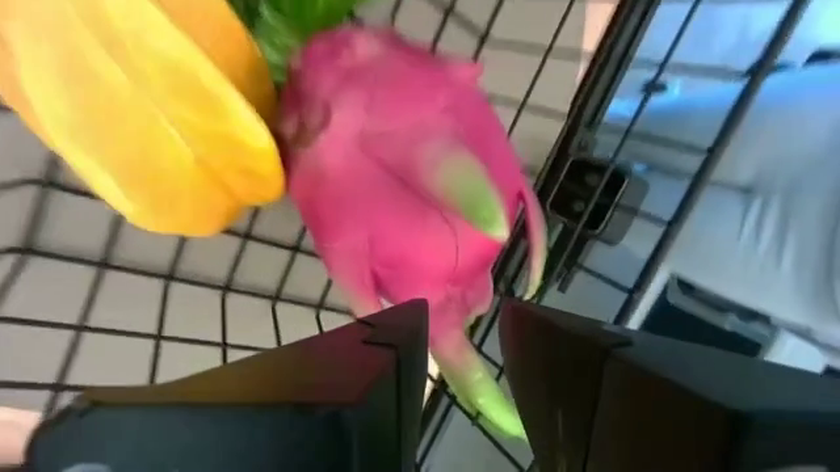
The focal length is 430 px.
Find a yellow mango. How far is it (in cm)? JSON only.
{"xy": [135, 78], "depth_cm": 12.1}
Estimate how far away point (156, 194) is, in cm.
13.6
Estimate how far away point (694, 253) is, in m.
0.690
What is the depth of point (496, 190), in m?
0.143
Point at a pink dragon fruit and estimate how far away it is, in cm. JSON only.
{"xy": [410, 189], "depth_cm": 14.4}
